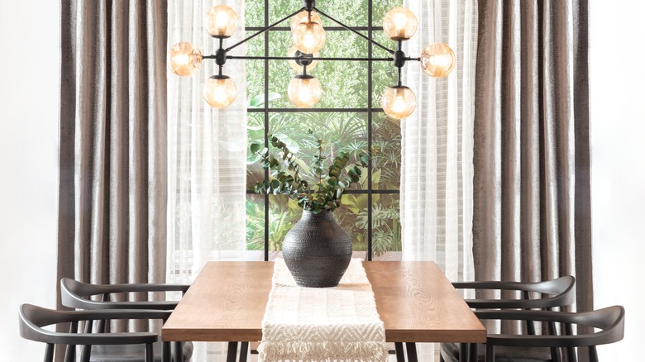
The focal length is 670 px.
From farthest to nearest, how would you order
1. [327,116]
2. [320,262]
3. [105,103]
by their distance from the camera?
[327,116]
[105,103]
[320,262]

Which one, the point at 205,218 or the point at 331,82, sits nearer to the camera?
the point at 205,218

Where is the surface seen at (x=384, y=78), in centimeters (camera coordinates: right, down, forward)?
(61, -102, 664)

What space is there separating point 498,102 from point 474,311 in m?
1.35

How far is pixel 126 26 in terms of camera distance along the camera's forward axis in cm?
336

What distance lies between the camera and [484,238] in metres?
3.40

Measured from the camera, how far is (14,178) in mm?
3436

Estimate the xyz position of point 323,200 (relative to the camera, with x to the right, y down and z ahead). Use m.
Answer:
(0.00, 0.07, 2.43)

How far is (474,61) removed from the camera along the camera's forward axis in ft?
11.1

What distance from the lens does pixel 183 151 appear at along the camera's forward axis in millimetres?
3395

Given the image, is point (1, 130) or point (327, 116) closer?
point (1, 130)

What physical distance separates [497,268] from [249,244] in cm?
404

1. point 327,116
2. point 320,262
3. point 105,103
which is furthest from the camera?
point 327,116

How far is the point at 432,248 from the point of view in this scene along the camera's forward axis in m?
3.42

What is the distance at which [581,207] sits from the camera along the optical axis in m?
3.49

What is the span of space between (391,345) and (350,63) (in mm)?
3530

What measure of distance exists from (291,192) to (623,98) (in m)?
1.87

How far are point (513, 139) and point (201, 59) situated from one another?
1759mm

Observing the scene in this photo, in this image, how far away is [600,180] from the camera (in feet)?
11.5

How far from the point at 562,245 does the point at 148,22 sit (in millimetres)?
2373

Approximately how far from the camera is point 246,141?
3.40 m

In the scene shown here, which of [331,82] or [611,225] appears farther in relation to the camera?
[331,82]

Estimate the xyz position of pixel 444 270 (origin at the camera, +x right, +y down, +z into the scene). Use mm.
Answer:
(625, 460, 3428)
